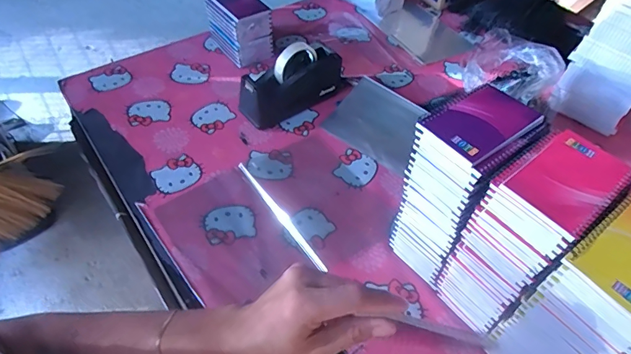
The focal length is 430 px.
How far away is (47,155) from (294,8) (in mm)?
1066

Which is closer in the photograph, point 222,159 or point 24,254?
point 222,159

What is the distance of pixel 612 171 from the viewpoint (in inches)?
17.50

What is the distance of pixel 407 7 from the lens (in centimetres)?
118.7

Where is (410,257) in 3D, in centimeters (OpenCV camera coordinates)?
(14.0, 11.9, 63.1)

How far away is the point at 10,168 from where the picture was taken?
57.33 inches

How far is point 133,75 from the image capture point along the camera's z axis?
0.924 meters

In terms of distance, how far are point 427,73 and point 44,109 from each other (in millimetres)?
2080

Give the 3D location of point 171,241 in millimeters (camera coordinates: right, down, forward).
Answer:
(-218, 98, 648)

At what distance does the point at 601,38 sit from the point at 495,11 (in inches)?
13.12

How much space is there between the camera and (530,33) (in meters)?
0.999

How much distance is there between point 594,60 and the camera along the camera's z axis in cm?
80.5

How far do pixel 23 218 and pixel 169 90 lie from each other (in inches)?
41.43

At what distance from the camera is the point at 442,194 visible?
1.694 feet

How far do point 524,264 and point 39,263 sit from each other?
1.782m

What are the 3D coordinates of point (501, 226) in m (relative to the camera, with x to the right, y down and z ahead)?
(0.199, 0.053, 0.457)

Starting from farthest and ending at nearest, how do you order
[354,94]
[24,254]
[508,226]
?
[24,254] > [354,94] > [508,226]

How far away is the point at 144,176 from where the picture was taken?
2.407 feet

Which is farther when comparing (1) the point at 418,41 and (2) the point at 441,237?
(1) the point at 418,41

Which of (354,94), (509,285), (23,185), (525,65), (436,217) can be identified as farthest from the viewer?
(23,185)

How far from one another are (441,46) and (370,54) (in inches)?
12.60

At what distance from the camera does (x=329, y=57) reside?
83.4cm

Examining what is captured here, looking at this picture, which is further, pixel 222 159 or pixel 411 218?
pixel 222 159
